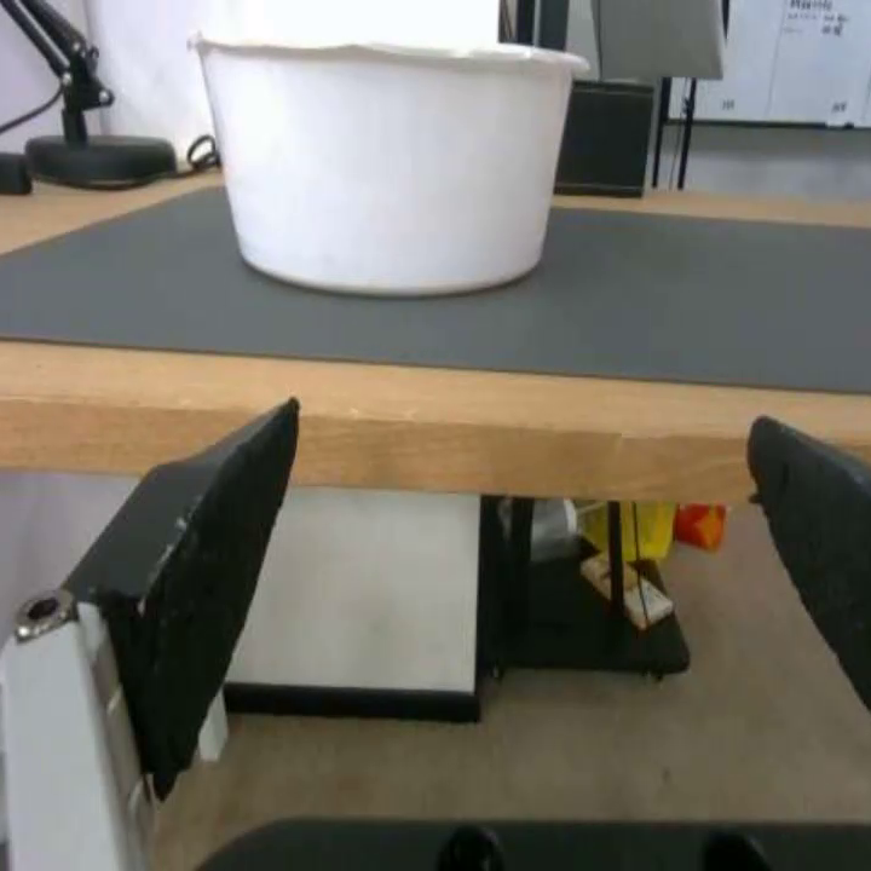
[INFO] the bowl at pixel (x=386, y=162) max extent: 18.6 cm.
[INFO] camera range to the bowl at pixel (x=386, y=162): 28.6 cm.
